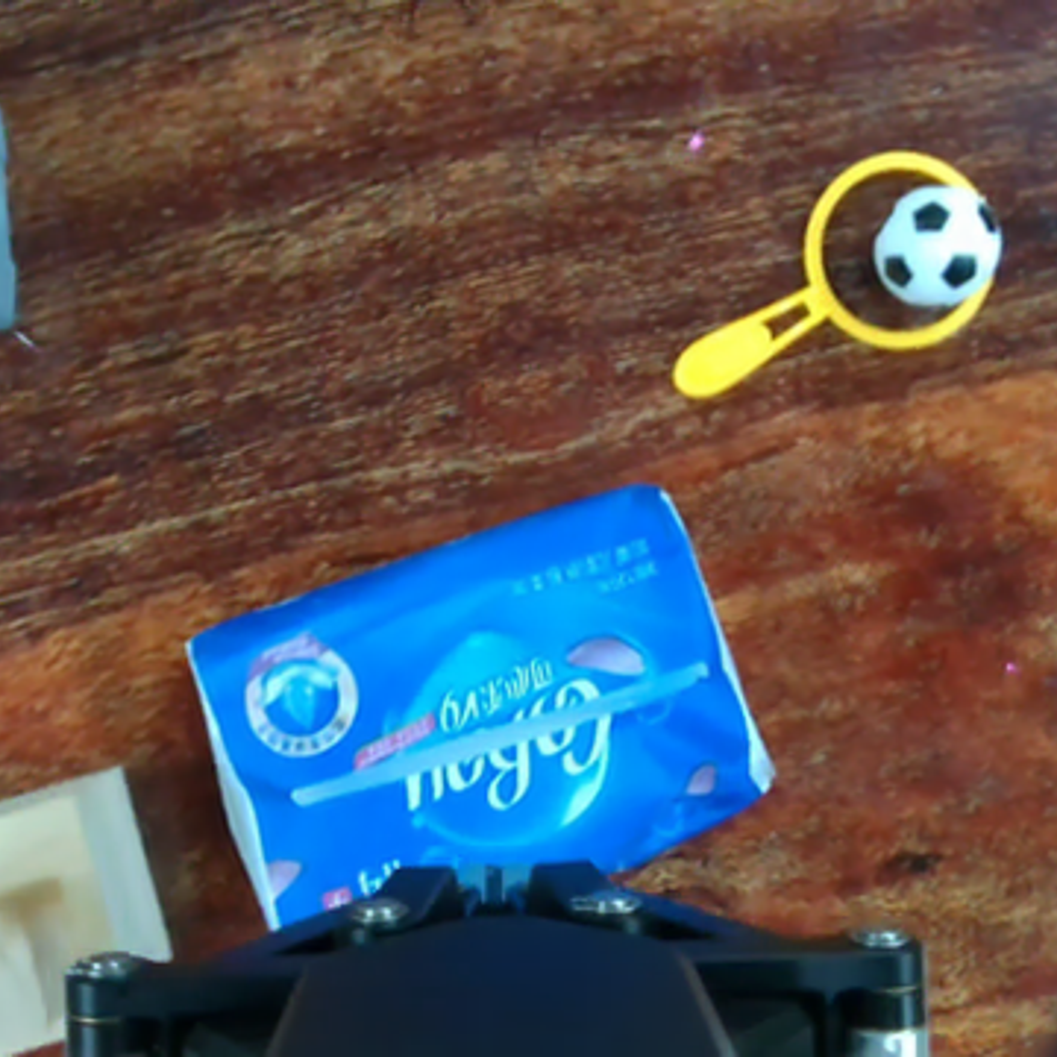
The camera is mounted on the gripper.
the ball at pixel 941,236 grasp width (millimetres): 35
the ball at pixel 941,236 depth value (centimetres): 39
